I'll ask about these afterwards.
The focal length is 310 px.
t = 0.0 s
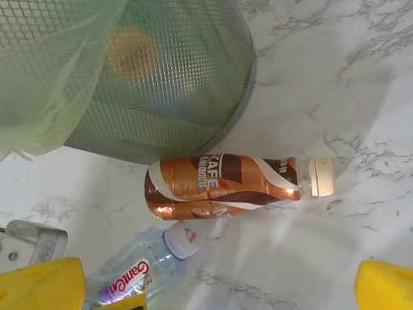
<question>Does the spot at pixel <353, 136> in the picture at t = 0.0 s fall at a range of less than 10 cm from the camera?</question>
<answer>no</answer>
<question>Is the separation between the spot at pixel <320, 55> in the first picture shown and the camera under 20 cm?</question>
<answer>no</answer>
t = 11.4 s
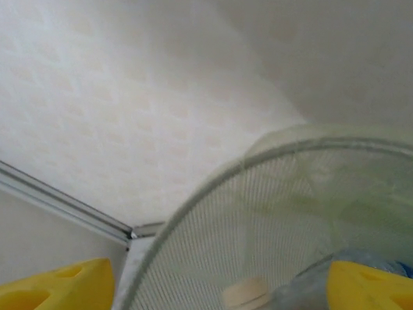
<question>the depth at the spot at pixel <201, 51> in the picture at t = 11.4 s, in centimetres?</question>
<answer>The z-distance from the camera to the spot at pixel <201, 51> in the picture at t = 11.4 s is 30.4 cm.</answer>
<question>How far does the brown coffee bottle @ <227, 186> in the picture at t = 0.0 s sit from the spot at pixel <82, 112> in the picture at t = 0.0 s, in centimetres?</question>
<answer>In the real scene, the spot at pixel <82, 112> in the picture at t = 0.0 s and the brown coffee bottle @ <227, 186> in the picture at t = 0.0 s are separated by 12.4 cm, point to point.</answer>
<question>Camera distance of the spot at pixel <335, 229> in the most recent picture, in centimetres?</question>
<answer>From where the picture was taken, the spot at pixel <335, 229> in the most recent picture is about 27.4 cm away.</answer>
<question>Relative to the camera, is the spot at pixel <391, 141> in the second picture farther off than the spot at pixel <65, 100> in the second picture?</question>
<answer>no</answer>
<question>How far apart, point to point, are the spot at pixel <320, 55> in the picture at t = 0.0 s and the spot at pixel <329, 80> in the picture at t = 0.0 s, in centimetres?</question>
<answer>Measured point to point, the spot at pixel <320, 55> in the picture at t = 0.0 s and the spot at pixel <329, 80> in the picture at t = 0.0 s are 3.0 cm apart.</answer>
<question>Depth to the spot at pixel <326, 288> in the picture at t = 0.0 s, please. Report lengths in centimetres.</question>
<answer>The depth of the spot at pixel <326, 288> in the picture at t = 0.0 s is 24.9 cm.</answer>
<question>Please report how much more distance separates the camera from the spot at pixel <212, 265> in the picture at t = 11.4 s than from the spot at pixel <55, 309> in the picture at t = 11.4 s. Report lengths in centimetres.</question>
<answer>The additional distance from the camera to the spot at pixel <212, 265> in the picture at t = 11.4 s, beyond the spot at pixel <55, 309> in the picture at t = 11.4 s, is 20.5 cm.</answer>
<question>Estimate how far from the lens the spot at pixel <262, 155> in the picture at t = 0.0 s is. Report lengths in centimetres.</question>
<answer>The depth at the spot at pixel <262, 155> in the picture at t = 0.0 s is 30.3 cm.</answer>
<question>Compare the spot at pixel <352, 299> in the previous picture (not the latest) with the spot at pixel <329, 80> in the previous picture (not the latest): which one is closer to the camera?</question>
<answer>Out of the spot at pixel <352, 299> in the previous picture (not the latest) and the spot at pixel <329, 80> in the previous picture (not the latest), closest to the camera is the spot at pixel <352, 299> in the previous picture (not the latest).</answer>
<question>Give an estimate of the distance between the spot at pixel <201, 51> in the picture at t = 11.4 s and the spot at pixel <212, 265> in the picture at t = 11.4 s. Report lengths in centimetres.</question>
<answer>In the real scene, the spot at pixel <201, 51> in the picture at t = 11.4 s and the spot at pixel <212, 265> in the picture at t = 11.4 s are separated by 20.2 cm, point to point.</answer>
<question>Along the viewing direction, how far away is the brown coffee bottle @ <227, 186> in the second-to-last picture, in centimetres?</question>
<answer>The distance from the camera to the brown coffee bottle @ <227, 186> in the second-to-last picture is 25.4 cm.</answer>
